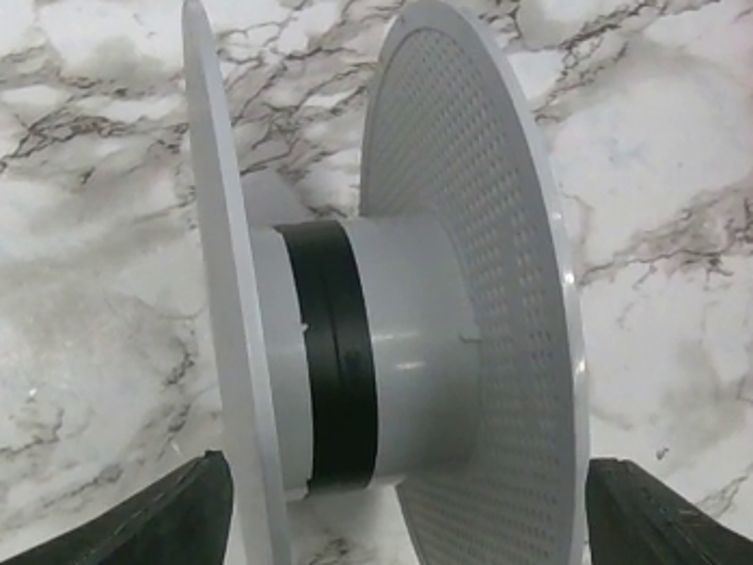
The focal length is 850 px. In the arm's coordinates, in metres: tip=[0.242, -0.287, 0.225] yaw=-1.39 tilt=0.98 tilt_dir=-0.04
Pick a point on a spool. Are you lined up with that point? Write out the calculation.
Spool: at (398, 343)
Where the gripper would land if it went straight down: (337, 465)
Error right in the picture ≈ 0.015 m
Error up in the picture ≈ 0.032 m
Picture right, in the arm's axes = (cos(yaw), sin(yaw)) = (cos(-1.39), sin(-1.39)) = (0.180, -0.984)
Picture up, in the arm's axes = (-sin(yaw), cos(yaw)) = (0.984, 0.180)
Move = error right × picture right + error up × picture up = 0.015 × (0.180, -0.984) + 0.032 × (0.984, 0.180) = (0.034, -0.009) m
Target = tip + move = (0.242, -0.287) + (0.034, -0.009) = (0.276, -0.296) m
Distance to move = √(0.034² + (-0.009)²) = 0.035 m
Lined up (within 0.02 m)? 0.035 ≥ 0.02, so no
